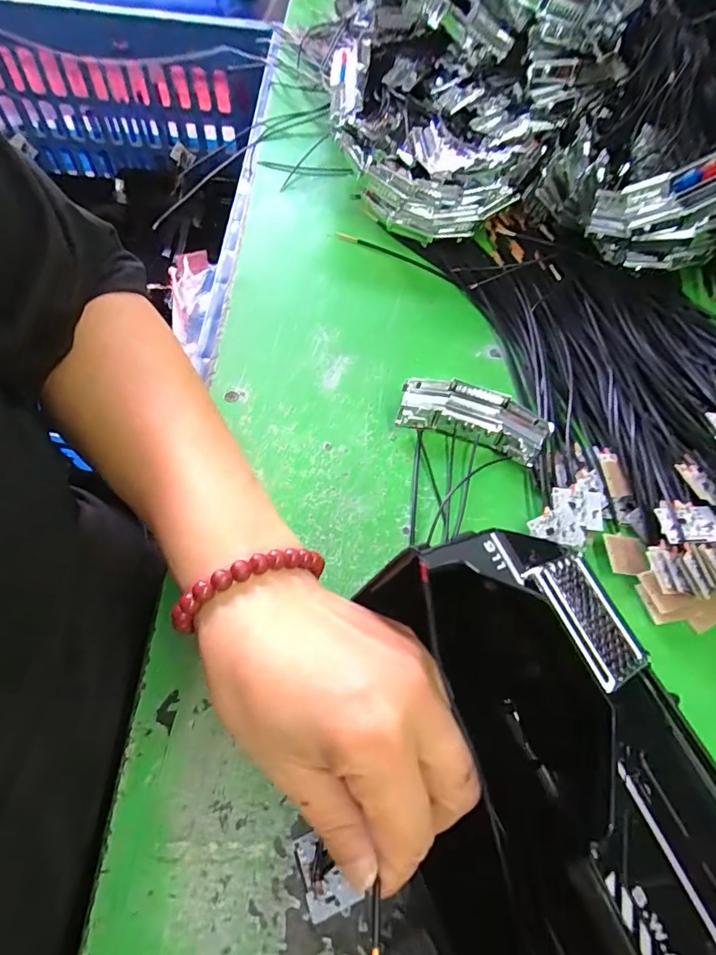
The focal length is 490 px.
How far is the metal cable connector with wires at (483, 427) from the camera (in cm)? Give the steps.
Endpoints: (401, 391), (547, 438)
Real span ≈ 10.4 cm
Apparent span = √((547 - 401)² + (438 - 391)²) = 153 px
Depth = focal length × real span / apparent span = 490 × 10.4 / 153 = 33.3 cm
